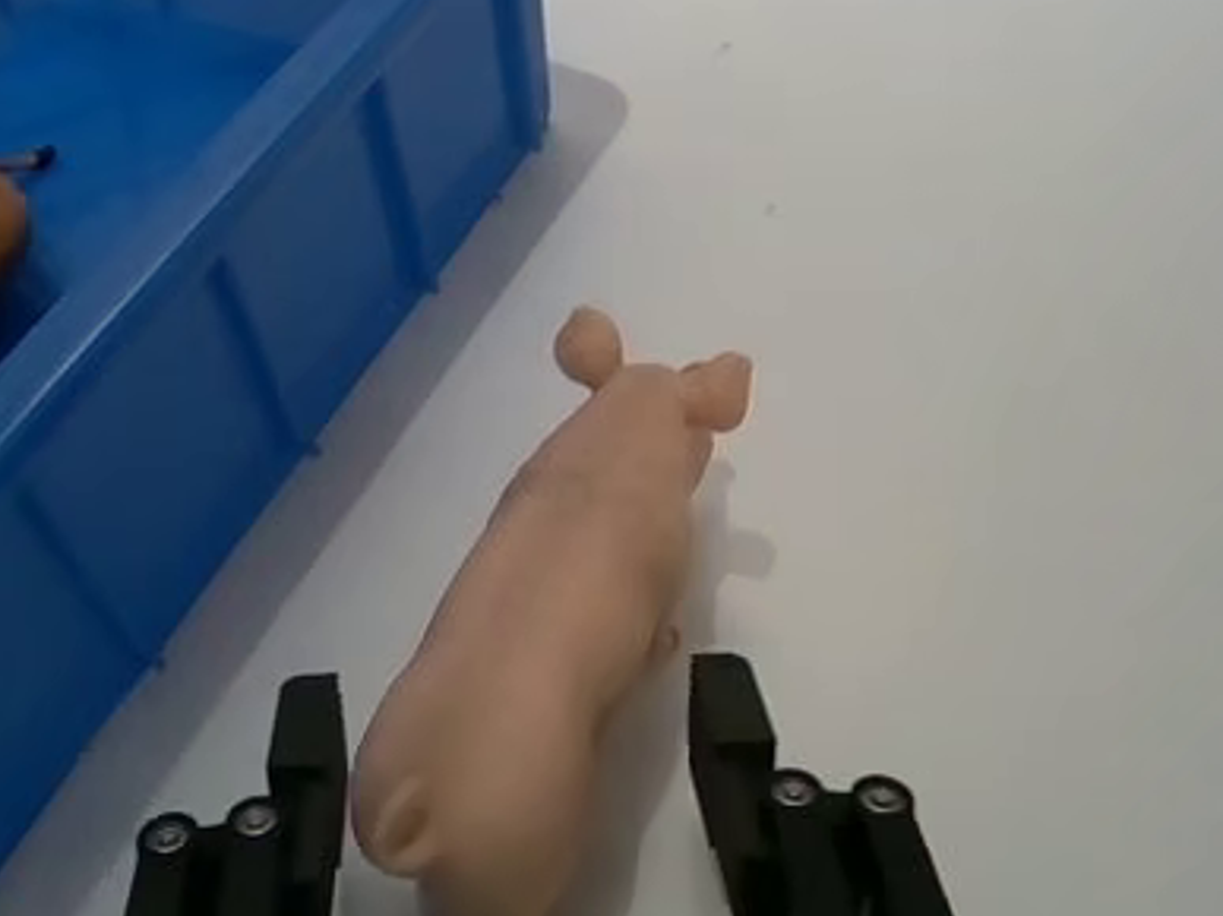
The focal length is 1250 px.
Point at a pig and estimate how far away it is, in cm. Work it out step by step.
Position in the image: (551, 579)
Edge pixels: (445, 598), (645, 675)
Size in the image = √((645 − 445)² + (675 − 598)²) = 214 px
True size ≈ 2.9 cm
Depth = focal length × true size / size in the image = 1250 × 2.9 / 214 = 16.9 cm
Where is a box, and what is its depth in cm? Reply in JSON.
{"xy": [393, 172], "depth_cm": 22.9}
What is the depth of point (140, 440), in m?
0.187
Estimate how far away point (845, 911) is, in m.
0.133
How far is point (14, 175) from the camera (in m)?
0.298
